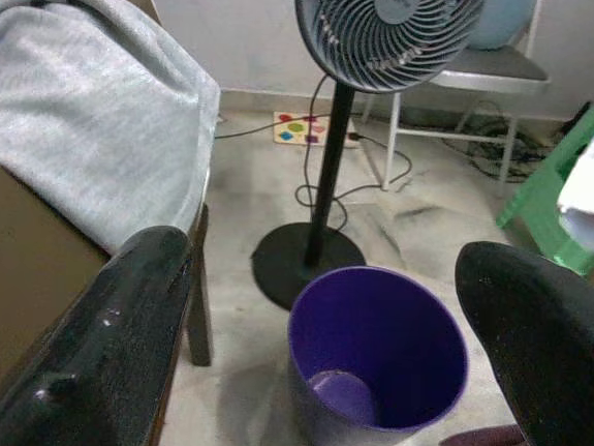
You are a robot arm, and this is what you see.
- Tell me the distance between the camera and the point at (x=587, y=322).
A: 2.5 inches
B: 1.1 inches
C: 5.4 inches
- A
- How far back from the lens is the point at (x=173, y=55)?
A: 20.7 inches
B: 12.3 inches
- B
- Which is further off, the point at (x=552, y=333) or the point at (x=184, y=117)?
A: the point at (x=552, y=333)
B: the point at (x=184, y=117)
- B
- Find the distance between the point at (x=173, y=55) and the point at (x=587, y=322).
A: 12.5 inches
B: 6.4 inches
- A
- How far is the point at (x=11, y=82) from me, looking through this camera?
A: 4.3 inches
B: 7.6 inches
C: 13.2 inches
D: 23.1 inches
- B
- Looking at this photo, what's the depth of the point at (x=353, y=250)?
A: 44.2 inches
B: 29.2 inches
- A
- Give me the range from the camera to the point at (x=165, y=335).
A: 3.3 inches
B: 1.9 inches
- A
